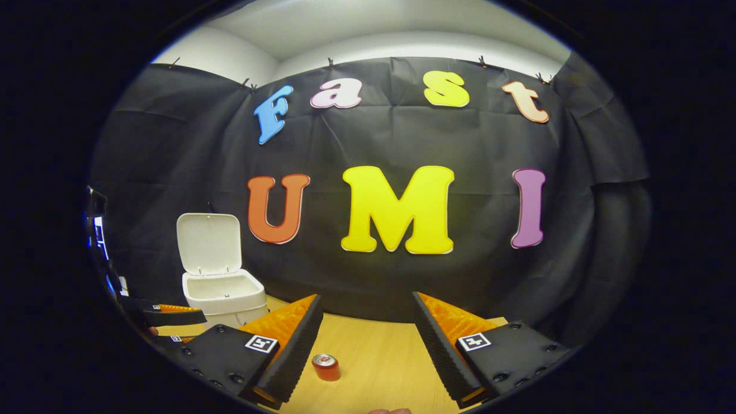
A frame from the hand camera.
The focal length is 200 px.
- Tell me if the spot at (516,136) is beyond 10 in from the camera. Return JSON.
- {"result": true}
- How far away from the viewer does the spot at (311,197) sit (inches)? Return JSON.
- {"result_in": 25.0}
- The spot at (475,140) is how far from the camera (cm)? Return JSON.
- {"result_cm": 54.2}
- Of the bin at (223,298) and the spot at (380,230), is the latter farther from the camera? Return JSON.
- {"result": true}
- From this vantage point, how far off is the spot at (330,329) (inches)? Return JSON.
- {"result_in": 20.9}
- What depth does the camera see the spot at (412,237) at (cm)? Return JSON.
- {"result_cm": 53.9}
